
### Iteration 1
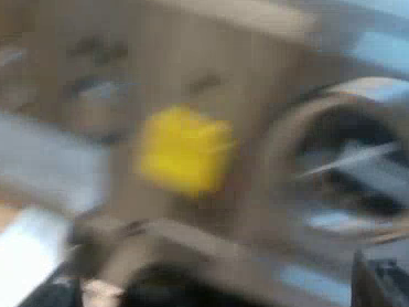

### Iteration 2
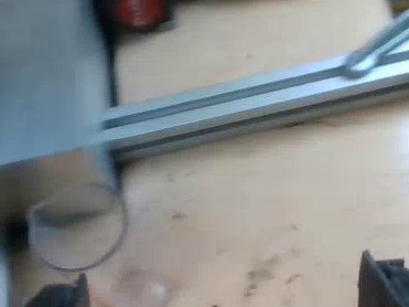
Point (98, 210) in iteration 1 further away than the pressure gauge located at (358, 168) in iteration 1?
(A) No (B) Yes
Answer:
B
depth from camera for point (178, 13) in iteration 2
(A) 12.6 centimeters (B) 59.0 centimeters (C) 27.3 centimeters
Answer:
B
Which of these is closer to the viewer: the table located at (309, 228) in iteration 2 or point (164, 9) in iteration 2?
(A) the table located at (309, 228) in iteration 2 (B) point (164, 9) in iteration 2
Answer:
A
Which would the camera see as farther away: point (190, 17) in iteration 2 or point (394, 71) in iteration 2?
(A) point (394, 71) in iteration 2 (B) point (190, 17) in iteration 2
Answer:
B
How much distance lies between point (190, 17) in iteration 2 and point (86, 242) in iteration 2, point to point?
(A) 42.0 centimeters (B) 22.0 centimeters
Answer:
B
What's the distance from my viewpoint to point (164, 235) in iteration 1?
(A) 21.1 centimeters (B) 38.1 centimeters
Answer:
A
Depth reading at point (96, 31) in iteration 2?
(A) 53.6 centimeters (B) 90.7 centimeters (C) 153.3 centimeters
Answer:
A
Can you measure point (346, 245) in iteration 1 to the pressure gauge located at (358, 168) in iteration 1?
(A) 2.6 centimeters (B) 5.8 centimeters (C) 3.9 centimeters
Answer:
A
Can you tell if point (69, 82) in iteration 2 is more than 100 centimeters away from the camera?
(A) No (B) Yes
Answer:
A
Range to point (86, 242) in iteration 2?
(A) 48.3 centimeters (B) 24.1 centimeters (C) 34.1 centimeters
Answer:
A
